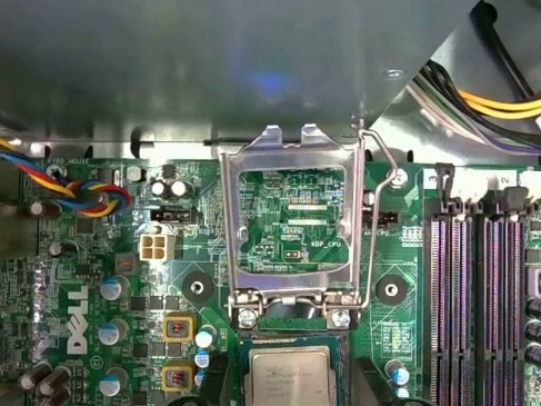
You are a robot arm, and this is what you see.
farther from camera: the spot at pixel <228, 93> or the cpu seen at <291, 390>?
The cpu seen at <291, 390>, it's more distant.
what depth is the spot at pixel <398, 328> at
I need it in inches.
It's about 6.6 inches away.
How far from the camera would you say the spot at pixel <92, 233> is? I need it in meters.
0.172 meters, roughly.
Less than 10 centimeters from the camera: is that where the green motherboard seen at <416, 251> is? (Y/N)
N.
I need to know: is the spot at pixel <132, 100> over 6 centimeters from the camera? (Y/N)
Y.
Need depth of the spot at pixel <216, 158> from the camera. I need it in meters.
Depth: 0.182 meters.
